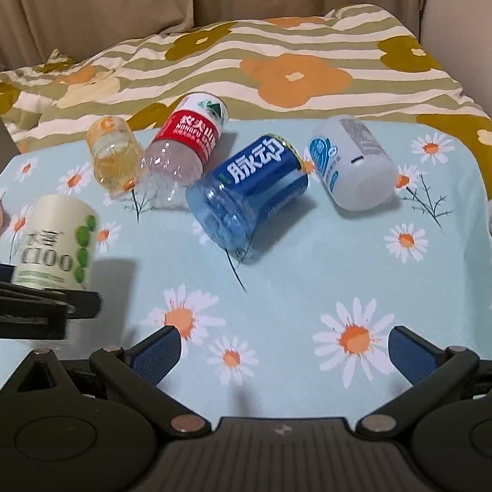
Moving a pointer rightward across the image, is the blue cup at pixel column 247, row 193 reached after the yellow cup at pixel column 112, row 152? Answer: Yes
For a vector drawn from the yellow cup at pixel column 112, row 152 to the white cup at pixel column 352, row 163 in image coordinates, does its horizontal component point right or left? Answer: Right
If this photo were flipped left to right, would the blue cup at pixel column 247, row 193 appear to the left or right of the white cup at pixel column 352, row 163? Answer: Right
